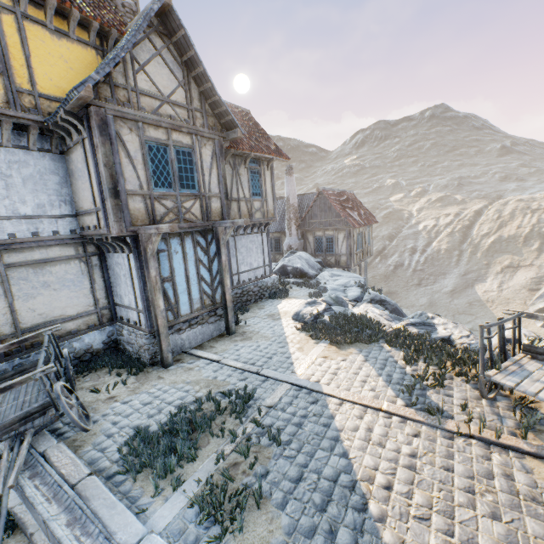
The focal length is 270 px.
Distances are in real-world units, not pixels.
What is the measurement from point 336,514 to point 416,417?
8.21 ft

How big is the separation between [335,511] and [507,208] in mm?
57207

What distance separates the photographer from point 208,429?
17.9 feet

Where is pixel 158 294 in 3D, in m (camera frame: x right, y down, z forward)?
(-3.18, 0.63, 7.63)

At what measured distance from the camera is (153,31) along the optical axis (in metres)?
7.46

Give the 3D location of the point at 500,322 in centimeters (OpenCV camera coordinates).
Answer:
(437, 97, 520)

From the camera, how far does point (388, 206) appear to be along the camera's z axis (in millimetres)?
60781

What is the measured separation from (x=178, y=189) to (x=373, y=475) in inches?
327

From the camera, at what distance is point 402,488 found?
3998 millimetres

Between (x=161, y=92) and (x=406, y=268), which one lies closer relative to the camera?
(x=161, y=92)

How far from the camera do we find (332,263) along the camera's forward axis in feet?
69.4

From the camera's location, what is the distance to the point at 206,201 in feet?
30.0

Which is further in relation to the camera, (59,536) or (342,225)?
(342,225)

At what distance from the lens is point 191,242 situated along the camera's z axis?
29.6ft

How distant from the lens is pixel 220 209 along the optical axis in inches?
381

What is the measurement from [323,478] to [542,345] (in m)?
6.06

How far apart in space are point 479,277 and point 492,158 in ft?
209

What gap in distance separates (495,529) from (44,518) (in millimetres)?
6088

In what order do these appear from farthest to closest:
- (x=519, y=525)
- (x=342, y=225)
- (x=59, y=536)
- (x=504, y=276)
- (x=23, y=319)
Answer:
(x=504, y=276) > (x=342, y=225) > (x=23, y=319) > (x=59, y=536) > (x=519, y=525)

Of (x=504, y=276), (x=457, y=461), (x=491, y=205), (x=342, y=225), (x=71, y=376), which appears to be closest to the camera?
(x=457, y=461)

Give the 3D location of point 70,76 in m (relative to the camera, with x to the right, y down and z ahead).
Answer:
(-5.57, -5.38, 7.50)

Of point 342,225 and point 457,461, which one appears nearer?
point 457,461

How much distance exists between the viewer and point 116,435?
5500mm
